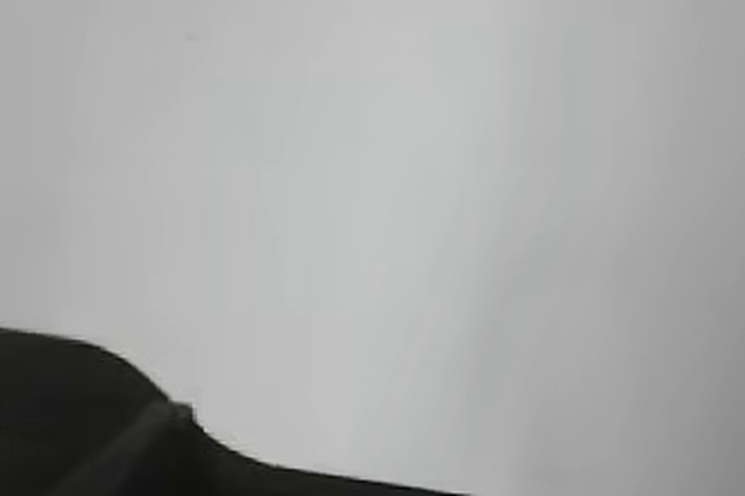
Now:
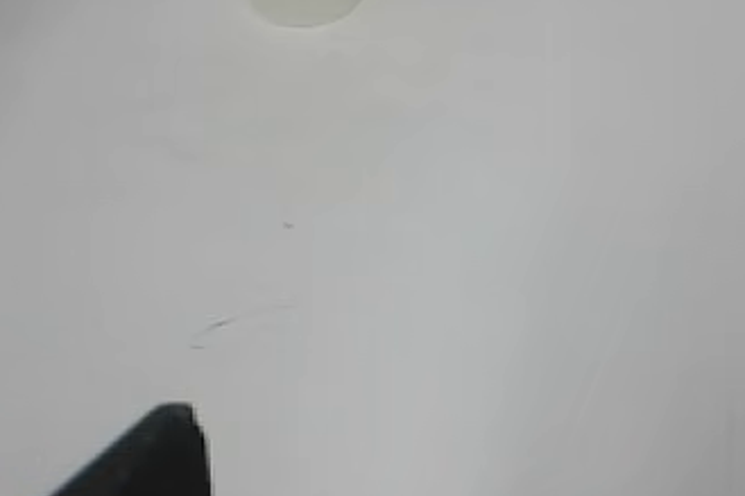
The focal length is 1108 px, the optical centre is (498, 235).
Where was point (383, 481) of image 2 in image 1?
[379, 222]
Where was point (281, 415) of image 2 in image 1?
[258, 146]
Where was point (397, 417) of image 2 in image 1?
[391, 147]
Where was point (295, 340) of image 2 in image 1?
[266, 53]
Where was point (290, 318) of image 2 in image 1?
[258, 24]
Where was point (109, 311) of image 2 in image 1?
[43, 19]
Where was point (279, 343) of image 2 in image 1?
[248, 56]
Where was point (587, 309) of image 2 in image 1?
[615, 4]
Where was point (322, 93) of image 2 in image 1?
out of view
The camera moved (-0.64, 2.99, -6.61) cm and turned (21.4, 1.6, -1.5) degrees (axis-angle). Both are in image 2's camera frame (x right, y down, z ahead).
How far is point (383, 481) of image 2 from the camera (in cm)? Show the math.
Same point in image 1: (379, 222)
Lens distortion: small
Corrected for the turn = (379, 222) rotated by (-21.4, -1.6, 1.5) degrees = (333, 651)
Parallax in y = 651 - 481 = 170 px
Pixels from centre = 651 - 235 = 416 px
Depth = (focal length * move down - pixels from centre * move ahead) / parallax = (1108 * 2.99 - 416 * (-6.61)) / 170 = (3312.92 - (-2749.76)) / 170 = 6062.68 / 170 = 35.7 cm
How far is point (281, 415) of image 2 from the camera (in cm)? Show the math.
Same point in image 1: (258, 146)
Lens distortion: small
Corrected for the turn = (258, 146) rotated by (-21.4, -1.6, 1.5) degrees = (212, 563)
Parallax in y = 563 - 415 = 148 px
Pixels from centre = 563 - 235 = 328 px
Depth = (focal length * move down - pixels from centre * move ahead) / parallax = (1108 * 2.99 - 328 * (-6.61)) / 148 = (3312.92 - (-2168.08)) / 148 = 5481 / 148 = 37.0 cm
